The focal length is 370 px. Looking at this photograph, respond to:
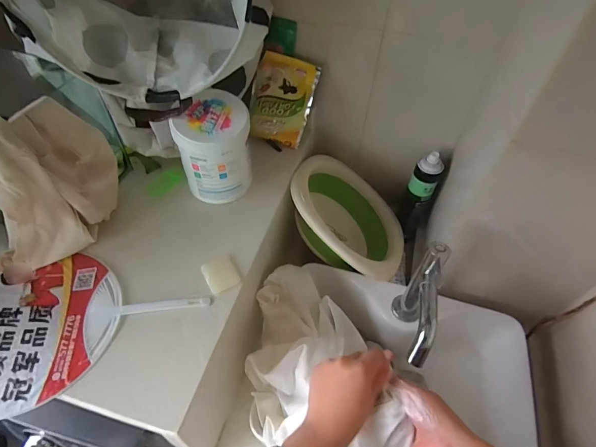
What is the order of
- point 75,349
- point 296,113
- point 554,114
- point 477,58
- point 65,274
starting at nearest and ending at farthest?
1. point 554,114
2. point 75,349
3. point 65,274
4. point 477,58
5. point 296,113

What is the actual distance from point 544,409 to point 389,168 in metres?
0.48

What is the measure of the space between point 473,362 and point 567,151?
0.37 m

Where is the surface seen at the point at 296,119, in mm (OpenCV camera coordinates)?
(-3, -190, 676)

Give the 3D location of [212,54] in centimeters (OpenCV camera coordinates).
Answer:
(-12.2, -23.9, 52.5)

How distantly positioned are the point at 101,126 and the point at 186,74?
18.5 centimetres

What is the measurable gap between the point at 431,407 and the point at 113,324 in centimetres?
38.5

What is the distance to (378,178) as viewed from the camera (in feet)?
2.55

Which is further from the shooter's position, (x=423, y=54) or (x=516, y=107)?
(x=423, y=54)

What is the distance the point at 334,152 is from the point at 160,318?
1.599 ft

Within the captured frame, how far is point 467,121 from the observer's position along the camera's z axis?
62.9cm

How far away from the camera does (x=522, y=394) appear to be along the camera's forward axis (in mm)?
563

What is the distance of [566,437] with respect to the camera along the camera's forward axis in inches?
20.82

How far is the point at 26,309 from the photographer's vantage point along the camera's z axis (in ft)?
1.59

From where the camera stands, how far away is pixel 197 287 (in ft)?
1.68

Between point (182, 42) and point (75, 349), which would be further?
point (182, 42)

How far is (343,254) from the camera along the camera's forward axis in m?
0.61

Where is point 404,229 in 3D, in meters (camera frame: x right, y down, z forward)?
(0.226, 0.013, 0.794)

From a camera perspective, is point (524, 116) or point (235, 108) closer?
point (524, 116)

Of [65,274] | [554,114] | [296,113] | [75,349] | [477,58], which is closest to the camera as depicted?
[554,114]

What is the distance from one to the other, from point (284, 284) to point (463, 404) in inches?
13.89

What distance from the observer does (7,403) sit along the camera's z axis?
0.42 m

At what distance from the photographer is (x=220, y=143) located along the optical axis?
0.52 meters
